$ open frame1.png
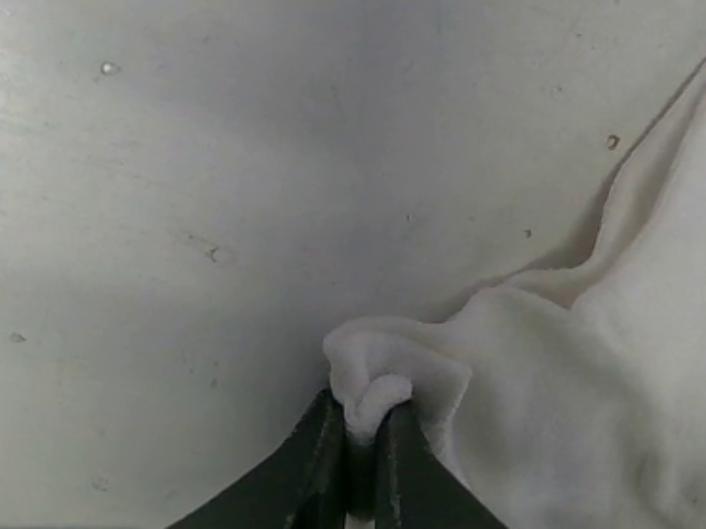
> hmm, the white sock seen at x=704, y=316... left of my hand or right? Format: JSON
{"answer": "right"}
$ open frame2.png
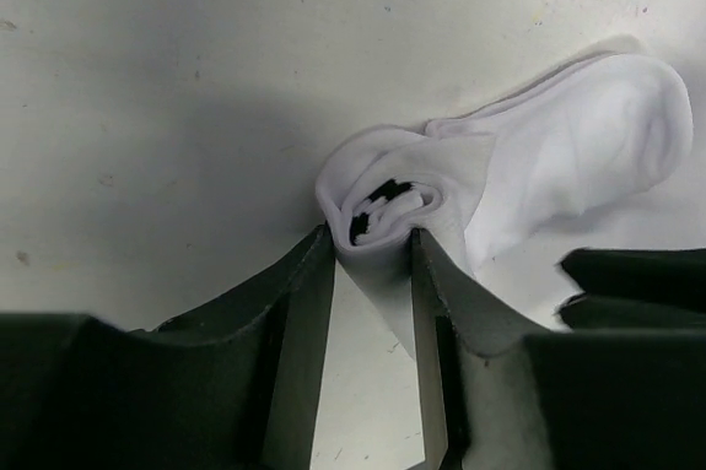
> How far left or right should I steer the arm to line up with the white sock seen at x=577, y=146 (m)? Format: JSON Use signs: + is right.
{"right_m": 0.09}
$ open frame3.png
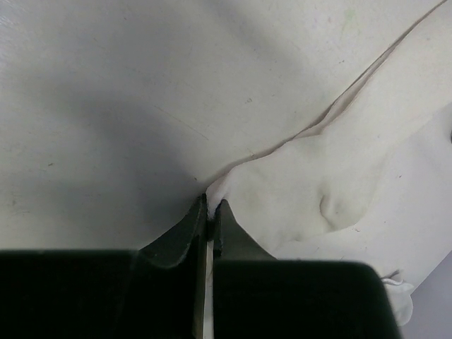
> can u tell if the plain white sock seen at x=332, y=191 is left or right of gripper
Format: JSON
{"answer": "right"}
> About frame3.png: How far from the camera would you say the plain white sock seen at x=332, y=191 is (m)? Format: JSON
{"answer_m": 0.20}
